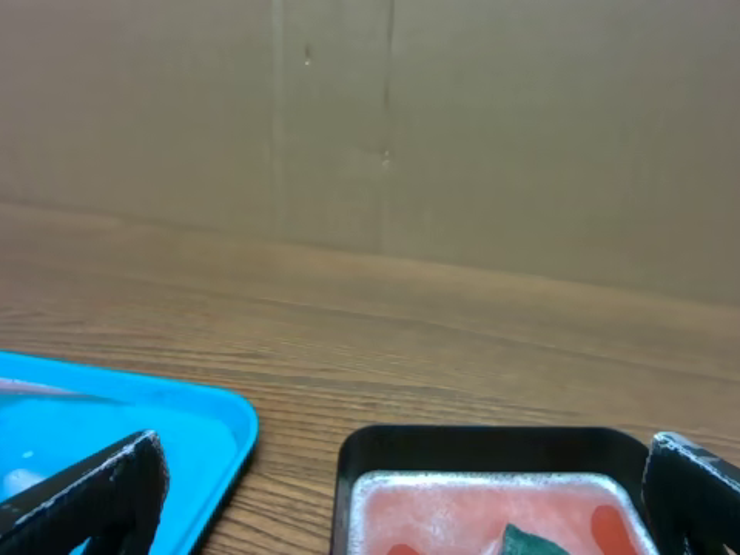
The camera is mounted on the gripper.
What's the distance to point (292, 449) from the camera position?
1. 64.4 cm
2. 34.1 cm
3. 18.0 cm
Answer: 2
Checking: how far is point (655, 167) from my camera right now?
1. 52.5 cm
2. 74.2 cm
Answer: 1
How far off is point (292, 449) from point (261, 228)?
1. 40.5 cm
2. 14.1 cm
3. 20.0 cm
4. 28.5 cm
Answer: 1
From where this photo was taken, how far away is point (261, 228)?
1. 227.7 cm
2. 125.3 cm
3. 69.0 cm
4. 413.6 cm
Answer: 3
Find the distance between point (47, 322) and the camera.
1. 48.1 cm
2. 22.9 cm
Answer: 1
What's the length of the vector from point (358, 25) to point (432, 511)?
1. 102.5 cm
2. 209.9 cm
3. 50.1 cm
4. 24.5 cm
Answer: 3
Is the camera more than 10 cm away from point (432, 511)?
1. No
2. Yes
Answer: 2
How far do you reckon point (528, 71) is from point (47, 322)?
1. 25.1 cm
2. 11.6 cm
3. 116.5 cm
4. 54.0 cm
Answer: 4
